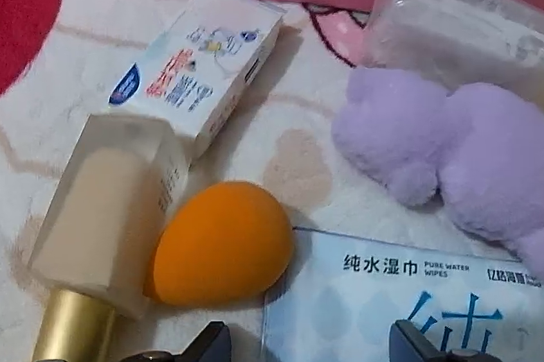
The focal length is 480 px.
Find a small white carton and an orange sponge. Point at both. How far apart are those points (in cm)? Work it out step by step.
Small white carton: at (191, 75), depth ≈ 18.0 cm
Orange sponge: at (227, 243), depth ≈ 14.9 cm
Difference in the image plane ≈ 6.8 cm
Depth difference = 18.0 - 14.9 = 3.1 cm
Straight-line distance = sqrt(difference in the image plane^2 + depth difference^2) = sqrt(6.8^2 + 3.1^2) = 7.5 cm
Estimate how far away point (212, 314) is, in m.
0.162
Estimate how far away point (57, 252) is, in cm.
13.6
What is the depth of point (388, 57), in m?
0.211
